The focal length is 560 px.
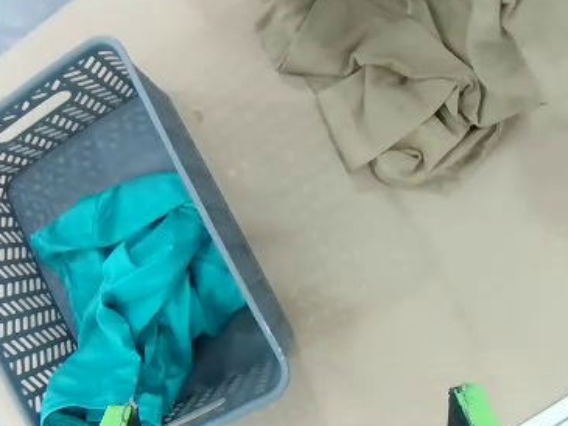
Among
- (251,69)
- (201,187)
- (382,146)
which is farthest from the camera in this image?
(251,69)

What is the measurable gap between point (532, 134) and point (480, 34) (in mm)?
243

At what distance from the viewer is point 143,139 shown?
52.3cm

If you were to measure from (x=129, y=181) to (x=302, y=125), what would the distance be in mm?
171

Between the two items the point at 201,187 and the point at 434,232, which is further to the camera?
the point at 434,232

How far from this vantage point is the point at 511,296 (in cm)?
48.2

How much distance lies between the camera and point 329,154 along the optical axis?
50.6 centimetres

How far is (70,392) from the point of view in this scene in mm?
415

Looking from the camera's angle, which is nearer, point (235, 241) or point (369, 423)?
point (235, 241)

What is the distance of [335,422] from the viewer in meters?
0.500

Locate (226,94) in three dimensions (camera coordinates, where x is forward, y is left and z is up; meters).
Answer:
(0.518, 0.054, 0.112)

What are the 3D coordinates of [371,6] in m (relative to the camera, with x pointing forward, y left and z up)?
(0.461, -0.075, 0.178)

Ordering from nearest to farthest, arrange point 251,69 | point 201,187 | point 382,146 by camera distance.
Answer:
1. point 201,187
2. point 382,146
3. point 251,69

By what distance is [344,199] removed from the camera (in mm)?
503

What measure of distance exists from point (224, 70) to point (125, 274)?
213mm

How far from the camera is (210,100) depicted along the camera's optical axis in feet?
1.705

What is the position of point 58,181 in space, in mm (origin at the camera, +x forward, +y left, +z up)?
(532, 225, 33)

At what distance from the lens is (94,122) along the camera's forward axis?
0.527 m

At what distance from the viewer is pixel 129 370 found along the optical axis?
0.436 m

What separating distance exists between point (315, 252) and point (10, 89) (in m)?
0.367

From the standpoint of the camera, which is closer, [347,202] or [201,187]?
[201,187]

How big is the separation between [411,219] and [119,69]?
0.288 meters

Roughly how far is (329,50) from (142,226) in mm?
229
